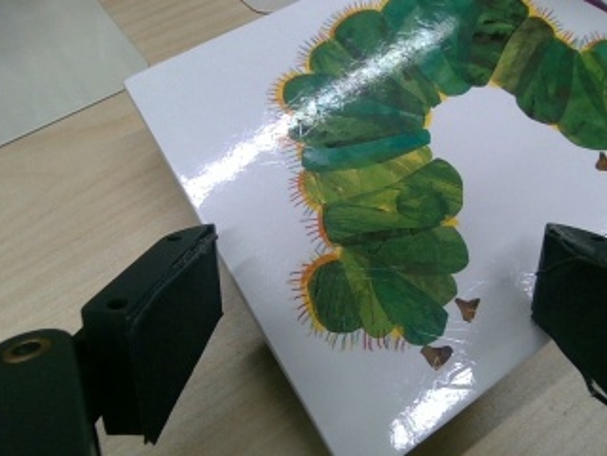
Query: how far away is point (x=133, y=135) from the camera in this shot
Answer in a sentence.
Result: I'd estimate 0.160 m.
Query: how far away is point (x=270, y=164) from the camera in this shot
Answer in a sentence.
Result: I'd estimate 0.108 m.
Query: how far away is point (x=88, y=170) from the camera in this shot
Answer in a sentence.
Result: I'd estimate 0.154 m.
Query: how far away is point (x=165, y=200) from the camera in this shot
Answer in a sentence.
Result: I'd estimate 0.145 m.
Query: how far away is point (x=404, y=371) from the camera in this shot
Answer in a sentence.
Result: I'd estimate 0.085 m.
Query: how far away is point (x=378, y=170) from the camera in this shot
Answer in a sentence.
Result: I'd estimate 0.105 m.
Query: What distance separates point (x=393, y=147) from the camera? Tell me briefly.
Result: 0.108 m or so.
Query: What is the Euclidean distance between point (x=404, y=371) and point (x=88, y=170)? Tell me briefly.
Result: roughly 0.129 m
